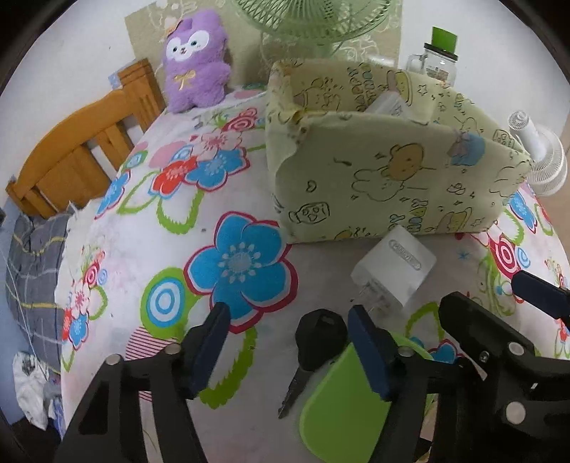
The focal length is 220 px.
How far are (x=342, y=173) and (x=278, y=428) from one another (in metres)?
0.15

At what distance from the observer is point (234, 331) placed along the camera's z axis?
0.14 metres

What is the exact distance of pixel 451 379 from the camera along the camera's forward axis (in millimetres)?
52

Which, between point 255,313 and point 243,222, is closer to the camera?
point 255,313

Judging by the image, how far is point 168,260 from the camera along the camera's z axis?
0.542 ft

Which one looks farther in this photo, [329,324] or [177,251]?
[177,251]

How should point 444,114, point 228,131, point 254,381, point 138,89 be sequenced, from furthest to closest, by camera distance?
point 138,89 → point 228,131 → point 444,114 → point 254,381

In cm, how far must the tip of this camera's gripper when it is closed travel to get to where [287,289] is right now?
1.8

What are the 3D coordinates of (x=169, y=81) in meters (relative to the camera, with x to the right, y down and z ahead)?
(-0.223, -0.317, 0.276)

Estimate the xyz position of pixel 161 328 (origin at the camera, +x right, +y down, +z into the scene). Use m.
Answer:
(-0.095, 0.059, 0.136)

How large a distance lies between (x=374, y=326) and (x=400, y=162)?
0.257 ft

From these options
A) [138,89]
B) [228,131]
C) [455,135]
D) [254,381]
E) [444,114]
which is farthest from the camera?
[138,89]

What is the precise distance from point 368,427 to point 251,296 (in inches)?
4.62

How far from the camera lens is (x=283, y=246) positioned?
0.16 metres

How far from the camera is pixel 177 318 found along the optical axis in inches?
5.52

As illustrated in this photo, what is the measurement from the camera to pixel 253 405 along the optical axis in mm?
109

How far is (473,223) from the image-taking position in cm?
13.5

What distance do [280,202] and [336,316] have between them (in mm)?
78

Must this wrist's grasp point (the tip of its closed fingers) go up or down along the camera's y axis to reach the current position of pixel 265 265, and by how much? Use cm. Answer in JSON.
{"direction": "up", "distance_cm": 2.3}

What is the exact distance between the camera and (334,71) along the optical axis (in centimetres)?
16.0

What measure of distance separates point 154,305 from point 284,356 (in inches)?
4.25

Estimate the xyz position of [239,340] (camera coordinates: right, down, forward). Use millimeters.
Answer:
(-31, 60, 131)

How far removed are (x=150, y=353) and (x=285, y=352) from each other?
10.2cm

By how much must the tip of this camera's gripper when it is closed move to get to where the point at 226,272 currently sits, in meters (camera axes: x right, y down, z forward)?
(-0.045, -0.018, 0.026)

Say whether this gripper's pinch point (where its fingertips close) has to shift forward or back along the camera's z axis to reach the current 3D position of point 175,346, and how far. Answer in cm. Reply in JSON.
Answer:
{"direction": "back", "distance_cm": 5.9}

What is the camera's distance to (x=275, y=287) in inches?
5.83

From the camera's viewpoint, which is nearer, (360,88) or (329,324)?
(329,324)
